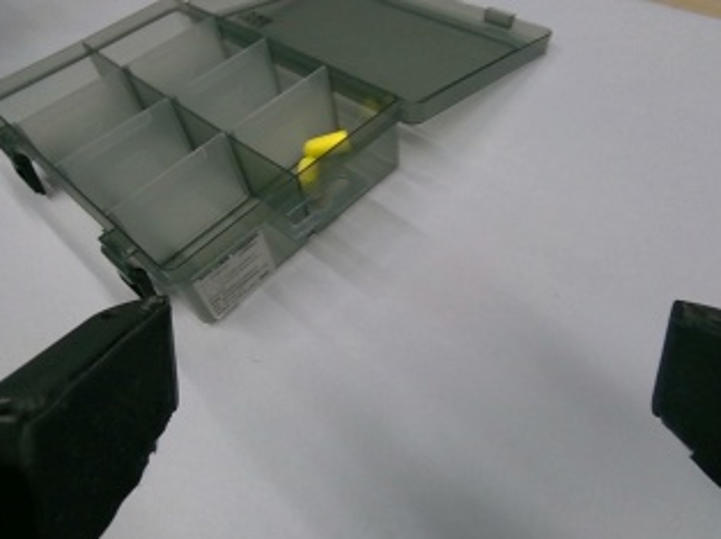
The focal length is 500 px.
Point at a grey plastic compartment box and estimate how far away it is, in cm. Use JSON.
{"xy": [164, 120], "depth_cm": 25.3}
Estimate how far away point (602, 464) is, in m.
0.165
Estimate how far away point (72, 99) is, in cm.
25.9
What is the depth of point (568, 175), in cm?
24.6
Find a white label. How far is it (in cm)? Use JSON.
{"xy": [244, 269], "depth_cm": 20.9}
